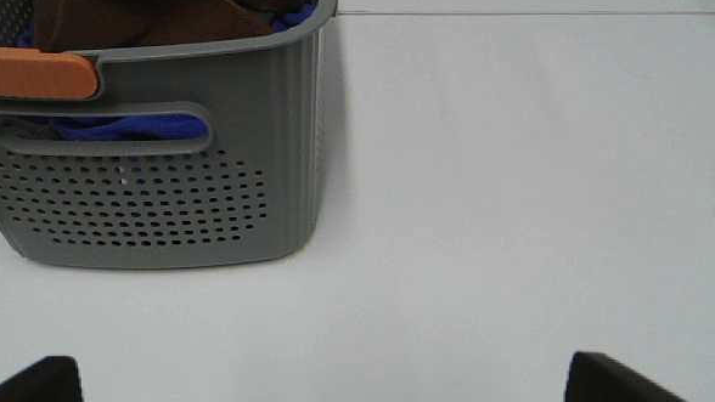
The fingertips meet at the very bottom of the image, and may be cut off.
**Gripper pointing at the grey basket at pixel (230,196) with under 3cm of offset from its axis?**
no

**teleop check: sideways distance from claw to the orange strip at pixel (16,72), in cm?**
Just about 14.5cm to the left.

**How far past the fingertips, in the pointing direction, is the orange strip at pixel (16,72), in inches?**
That'd be 7.9in.

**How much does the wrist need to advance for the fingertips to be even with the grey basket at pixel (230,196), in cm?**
I'd say 26.8cm.

